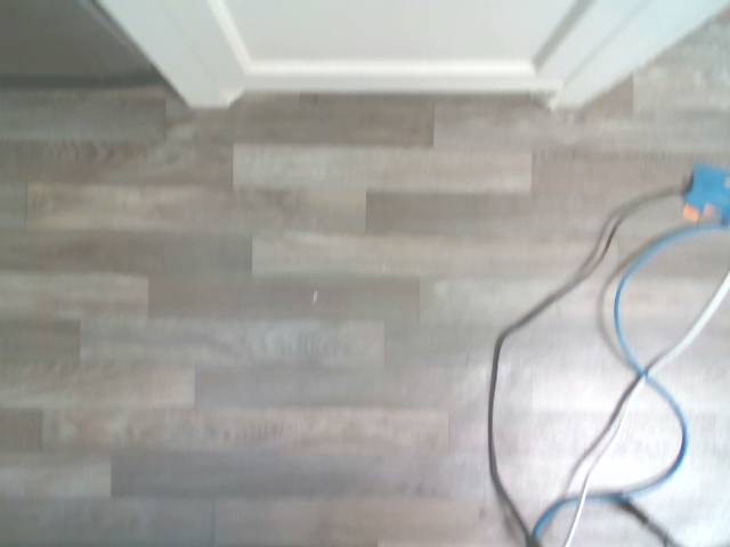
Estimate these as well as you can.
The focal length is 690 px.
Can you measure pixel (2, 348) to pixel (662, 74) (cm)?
103.6 cm
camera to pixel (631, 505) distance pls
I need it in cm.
102.3 cm
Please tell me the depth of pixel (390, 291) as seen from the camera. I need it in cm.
101.4 cm
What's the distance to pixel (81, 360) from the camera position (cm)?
100.2 cm
